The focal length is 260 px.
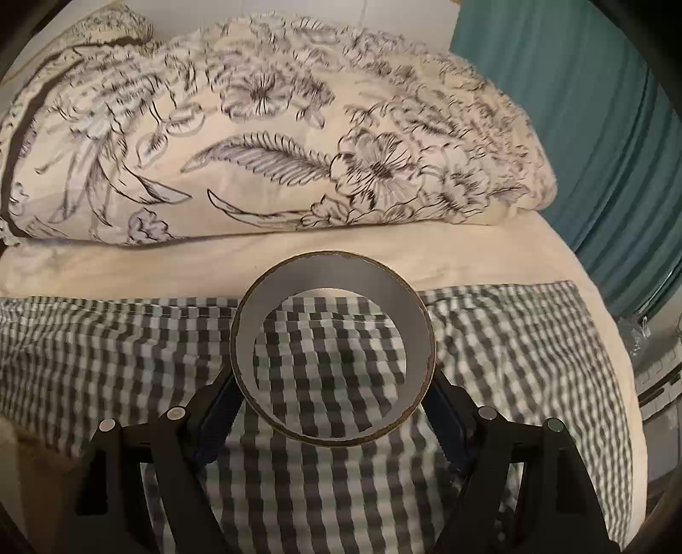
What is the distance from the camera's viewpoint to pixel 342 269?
0.402 feet

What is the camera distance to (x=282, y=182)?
21.9 cm

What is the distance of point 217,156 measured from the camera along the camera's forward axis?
19.0 centimetres

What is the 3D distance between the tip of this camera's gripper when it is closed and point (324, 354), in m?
0.068

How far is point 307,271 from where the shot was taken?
120 mm

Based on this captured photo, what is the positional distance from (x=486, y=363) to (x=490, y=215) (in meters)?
0.240

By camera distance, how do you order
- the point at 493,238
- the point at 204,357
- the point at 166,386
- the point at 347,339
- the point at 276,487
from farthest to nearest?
1. the point at 493,238
2. the point at 347,339
3. the point at 204,357
4. the point at 166,386
5. the point at 276,487

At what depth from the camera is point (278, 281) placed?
11.7 cm

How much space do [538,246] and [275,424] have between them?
0.478 m

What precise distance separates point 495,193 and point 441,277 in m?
0.175

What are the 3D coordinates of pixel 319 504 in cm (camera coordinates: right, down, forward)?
(-0.7, 13.6, 12.8)

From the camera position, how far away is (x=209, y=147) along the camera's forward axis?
18.5cm

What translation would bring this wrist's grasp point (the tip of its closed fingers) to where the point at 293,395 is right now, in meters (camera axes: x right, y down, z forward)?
(-0.026, 0.038, 0.045)

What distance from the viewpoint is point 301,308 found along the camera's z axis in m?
0.219

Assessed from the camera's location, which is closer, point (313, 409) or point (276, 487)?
point (276, 487)

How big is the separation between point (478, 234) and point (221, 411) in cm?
37.1

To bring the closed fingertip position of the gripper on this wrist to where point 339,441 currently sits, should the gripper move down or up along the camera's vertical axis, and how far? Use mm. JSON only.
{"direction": "down", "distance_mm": 18}

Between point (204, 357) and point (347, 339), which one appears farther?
point (347, 339)

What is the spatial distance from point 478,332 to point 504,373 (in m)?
0.048

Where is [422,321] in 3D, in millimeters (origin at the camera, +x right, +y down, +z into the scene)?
(39, 12, 106)

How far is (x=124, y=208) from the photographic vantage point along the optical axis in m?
0.182

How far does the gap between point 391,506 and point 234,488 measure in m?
0.104

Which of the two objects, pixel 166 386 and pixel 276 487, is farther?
pixel 166 386

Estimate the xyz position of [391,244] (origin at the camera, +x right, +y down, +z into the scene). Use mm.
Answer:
(69, -54, 286)

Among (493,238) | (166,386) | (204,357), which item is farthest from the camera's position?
(493,238)

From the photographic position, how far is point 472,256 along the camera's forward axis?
29.4 cm

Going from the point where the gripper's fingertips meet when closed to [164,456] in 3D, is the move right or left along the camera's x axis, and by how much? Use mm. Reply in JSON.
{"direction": "left", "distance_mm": 46}
